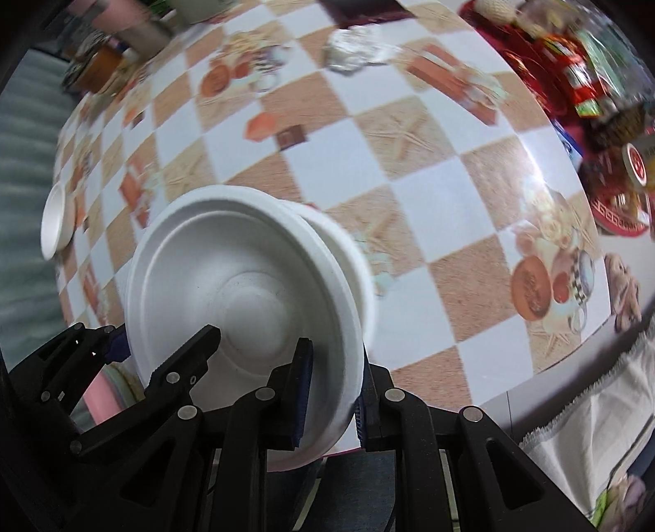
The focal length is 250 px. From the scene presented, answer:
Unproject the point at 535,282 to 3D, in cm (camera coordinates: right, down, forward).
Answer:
(16.3, 1.1, 15.0)

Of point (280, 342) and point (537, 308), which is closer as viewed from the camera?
point (280, 342)

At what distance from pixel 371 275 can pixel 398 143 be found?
0.336ft

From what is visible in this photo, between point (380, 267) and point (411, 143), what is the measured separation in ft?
0.319

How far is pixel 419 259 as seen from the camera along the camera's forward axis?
0.565ft

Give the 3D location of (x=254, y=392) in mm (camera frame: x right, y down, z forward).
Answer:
(-23, 39, 69)

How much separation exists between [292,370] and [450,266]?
13.5 cm

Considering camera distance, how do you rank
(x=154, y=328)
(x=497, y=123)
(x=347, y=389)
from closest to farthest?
(x=347, y=389) → (x=154, y=328) → (x=497, y=123)

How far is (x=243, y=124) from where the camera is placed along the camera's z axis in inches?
7.72

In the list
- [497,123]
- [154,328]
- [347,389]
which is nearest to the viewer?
[347,389]

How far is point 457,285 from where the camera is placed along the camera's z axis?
167 mm

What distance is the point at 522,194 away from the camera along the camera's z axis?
0.150 metres

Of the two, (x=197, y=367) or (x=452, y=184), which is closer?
(x=197, y=367)

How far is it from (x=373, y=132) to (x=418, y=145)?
0.036m

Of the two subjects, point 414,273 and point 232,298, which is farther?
point 414,273

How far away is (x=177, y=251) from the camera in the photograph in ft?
0.357

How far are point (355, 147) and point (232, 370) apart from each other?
17.3 centimetres

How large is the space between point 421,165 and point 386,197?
0.037 m

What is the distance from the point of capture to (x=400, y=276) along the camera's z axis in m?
0.176

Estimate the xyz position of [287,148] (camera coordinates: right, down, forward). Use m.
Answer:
(-0.032, -0.095, 0.189)

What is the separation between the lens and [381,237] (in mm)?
177

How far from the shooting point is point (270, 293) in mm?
123

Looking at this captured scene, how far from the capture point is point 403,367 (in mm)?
176
